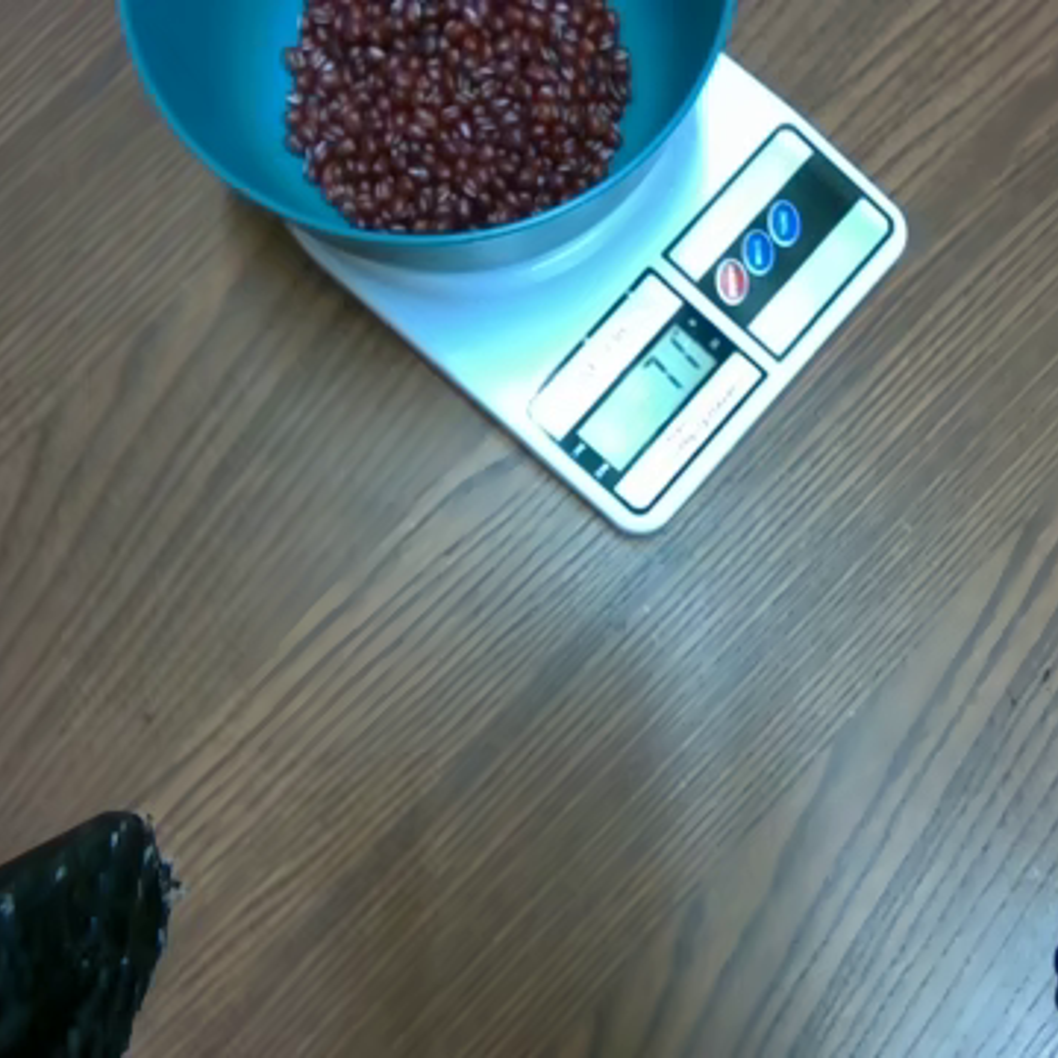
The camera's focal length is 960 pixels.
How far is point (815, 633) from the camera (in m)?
0.34
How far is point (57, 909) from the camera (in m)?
0.08
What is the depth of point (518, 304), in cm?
32.4
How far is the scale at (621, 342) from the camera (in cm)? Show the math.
Physical span ≈ 15.1 cm
Edges: (467, 392), (747, 75)
Span in pixels = √((747 − 467)² + (392 − 75)²) = 423 px
Depth = focal length × physical span / span in pixels = 960 × 15.1 / 423 = 34.3 cm
